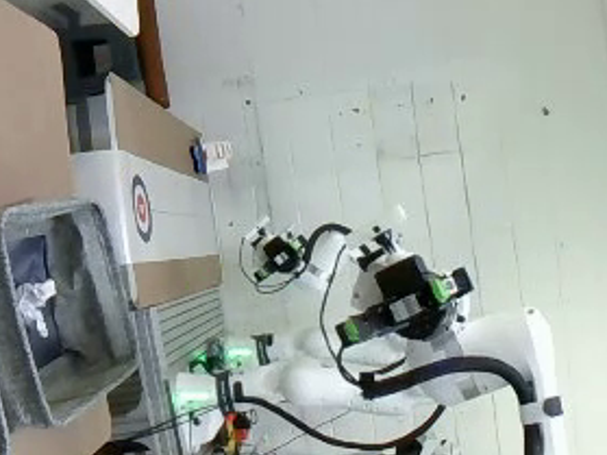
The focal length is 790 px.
Q1. How much greater is the camera distance to the surface at 423,107 than to the surface at 177,351, in feet? Digits only.
A1. 4.2

Q2. How much greater is the camera distance to the surface at 379,183 than to the surface at 153,242, in feet? Digits only.
A2. 4.6

Q3. How much greater is the camera distance to the surface at 266,57 than to the surface at 18,351, in feet? Digits only.
A3. 9.3

Q4. From where this photo was taken, how far away is the surface at 575,186, in feet? Digits only.
A4. 11.3

Q5. What distance is there between the surface at 153,242 and the surface at 575,186, in feet? Digits only.
A5. 7.0

